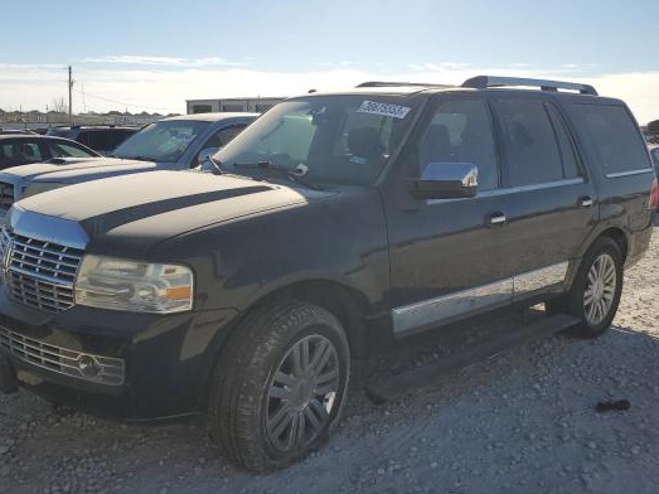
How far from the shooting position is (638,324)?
6.35 m

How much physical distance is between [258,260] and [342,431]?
1290 millimetres

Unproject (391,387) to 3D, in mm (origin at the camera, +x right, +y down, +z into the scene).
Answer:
(347, 791, 3872)

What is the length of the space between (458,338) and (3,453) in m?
3.46

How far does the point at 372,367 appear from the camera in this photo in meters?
4.95

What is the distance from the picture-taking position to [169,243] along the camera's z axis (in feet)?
9.80

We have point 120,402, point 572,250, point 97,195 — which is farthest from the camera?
point 572,250

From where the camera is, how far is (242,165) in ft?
14.4

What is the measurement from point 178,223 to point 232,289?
0.40 meters

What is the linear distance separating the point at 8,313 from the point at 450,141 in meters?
2.71

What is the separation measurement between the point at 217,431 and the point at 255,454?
0.71 ft

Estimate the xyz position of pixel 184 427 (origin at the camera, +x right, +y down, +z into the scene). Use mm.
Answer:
(-827, 1032, 3889)

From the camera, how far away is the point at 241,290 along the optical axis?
3.11 m

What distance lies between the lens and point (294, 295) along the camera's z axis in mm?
3491

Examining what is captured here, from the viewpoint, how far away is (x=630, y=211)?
595cm

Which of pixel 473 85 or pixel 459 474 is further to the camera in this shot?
pixel 473 85

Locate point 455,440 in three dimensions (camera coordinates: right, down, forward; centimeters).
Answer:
(71, 109, 387)

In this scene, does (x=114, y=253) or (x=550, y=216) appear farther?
(x=550, y=216)

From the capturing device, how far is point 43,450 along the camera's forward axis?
3.55m

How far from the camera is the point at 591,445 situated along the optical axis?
12.7 feet

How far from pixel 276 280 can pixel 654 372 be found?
328 cm

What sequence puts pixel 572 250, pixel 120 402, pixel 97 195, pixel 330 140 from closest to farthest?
1. pixel 120 402
2. pixel 97 195
3. pixel 330 140
4. pixel 572 250

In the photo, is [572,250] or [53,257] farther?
[572,250]
